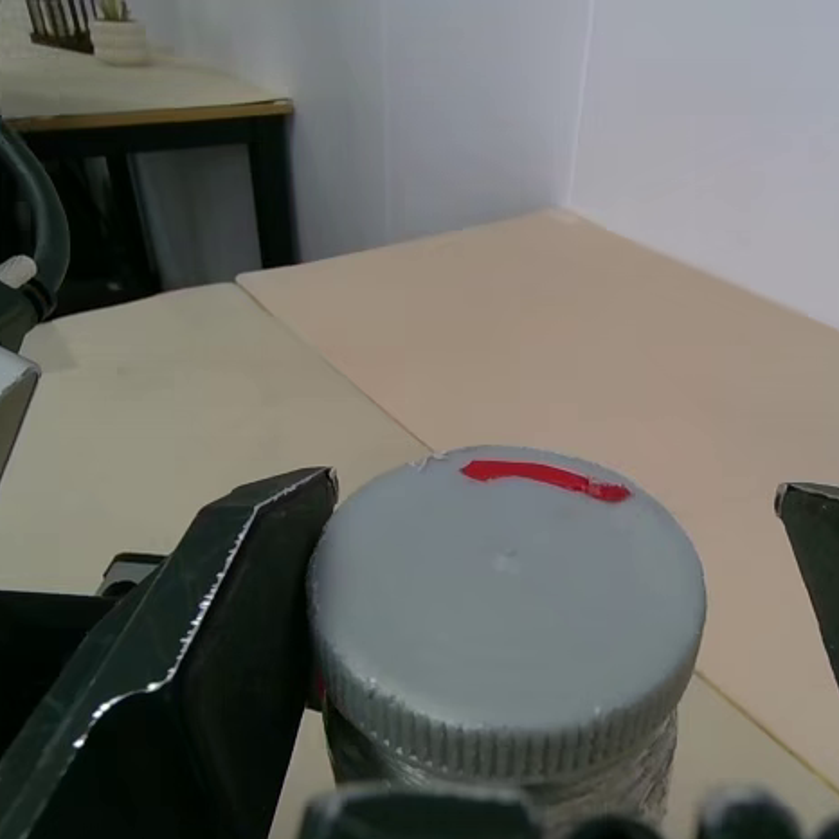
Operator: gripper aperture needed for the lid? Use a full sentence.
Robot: Measured across, the lid comes to 0.042 metres.
